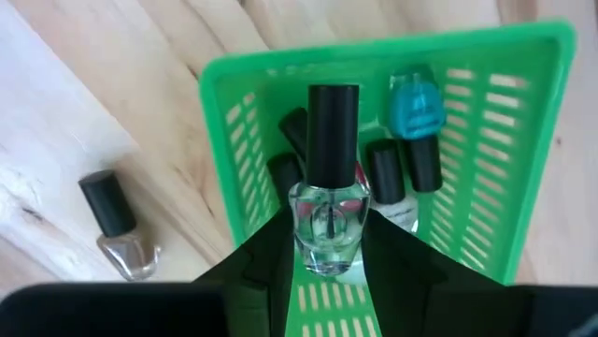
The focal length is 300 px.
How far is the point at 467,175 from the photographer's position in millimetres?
140

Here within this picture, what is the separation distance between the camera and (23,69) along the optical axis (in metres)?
0.132

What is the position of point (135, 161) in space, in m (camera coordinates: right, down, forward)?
(-0.083, -0.005, 0.152)

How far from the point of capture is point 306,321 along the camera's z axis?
170 mm

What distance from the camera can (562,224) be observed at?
189 millimetres

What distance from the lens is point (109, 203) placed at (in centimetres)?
14.8

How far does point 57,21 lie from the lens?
12.5 centimetres

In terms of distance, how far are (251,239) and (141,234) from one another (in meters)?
0.109

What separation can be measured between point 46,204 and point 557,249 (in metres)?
0.307

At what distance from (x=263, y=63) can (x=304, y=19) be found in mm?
60

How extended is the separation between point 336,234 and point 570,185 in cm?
17.2

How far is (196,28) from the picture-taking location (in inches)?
5.12

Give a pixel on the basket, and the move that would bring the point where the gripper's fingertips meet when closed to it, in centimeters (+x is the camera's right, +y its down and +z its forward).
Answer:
(523,140), offset (7.1, -2.9, 0.0)

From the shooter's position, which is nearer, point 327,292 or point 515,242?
point 515,242

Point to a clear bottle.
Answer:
(328,225)

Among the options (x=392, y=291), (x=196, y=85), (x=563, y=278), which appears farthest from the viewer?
(x=563, y=278)

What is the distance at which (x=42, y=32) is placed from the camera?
126 mm

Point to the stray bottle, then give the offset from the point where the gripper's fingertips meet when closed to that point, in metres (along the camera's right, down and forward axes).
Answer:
[119, 226], offset (-0.102, 0.009, 0.043)

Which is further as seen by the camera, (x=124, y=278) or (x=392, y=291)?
(x=124, y=278)

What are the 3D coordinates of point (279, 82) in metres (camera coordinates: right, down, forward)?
(-0.009, -0.040, 0.139)
